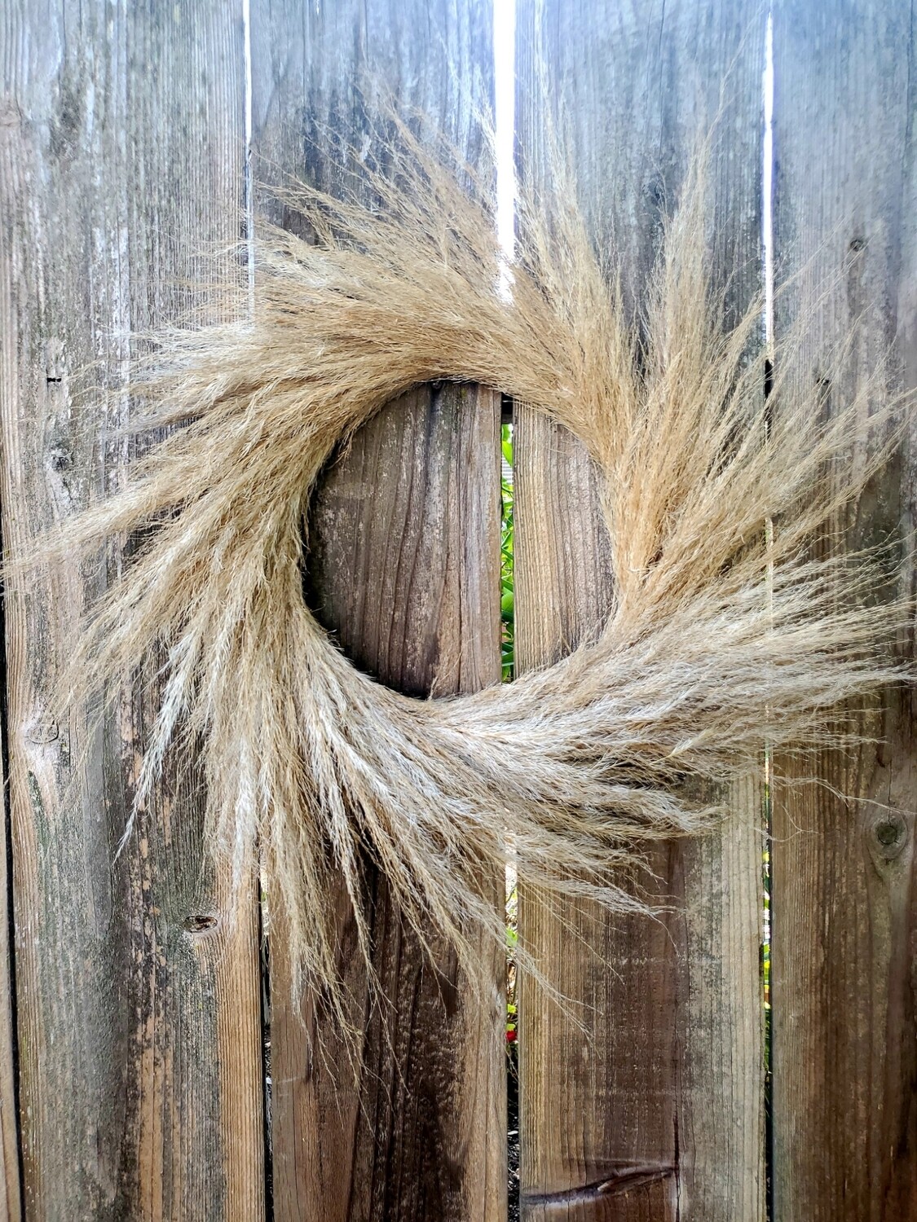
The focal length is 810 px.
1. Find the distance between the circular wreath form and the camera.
43.7 cm
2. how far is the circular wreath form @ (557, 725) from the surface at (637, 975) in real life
16.7 cm
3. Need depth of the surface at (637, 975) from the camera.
47.6 cm
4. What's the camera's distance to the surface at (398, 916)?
48.1 cm
